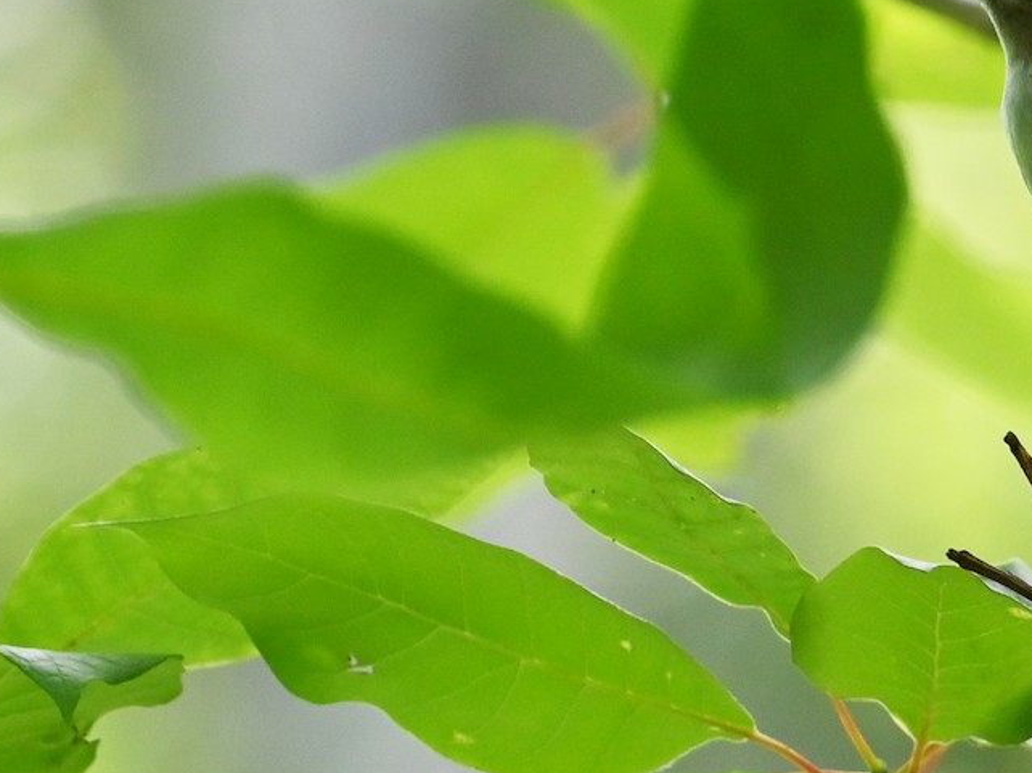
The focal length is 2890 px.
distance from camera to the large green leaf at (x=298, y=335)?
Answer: Approx. 359 millimetres.
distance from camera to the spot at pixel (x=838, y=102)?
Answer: Approx. 349 millimetres.
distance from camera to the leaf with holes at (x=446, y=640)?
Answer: Approx. 456 millimetres.
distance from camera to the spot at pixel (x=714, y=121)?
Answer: Approx. 350 millimetres.
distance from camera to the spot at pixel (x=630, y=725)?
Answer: Approx. 460 millimetres.
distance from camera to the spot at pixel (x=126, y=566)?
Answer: Approx. 479 millimetres.
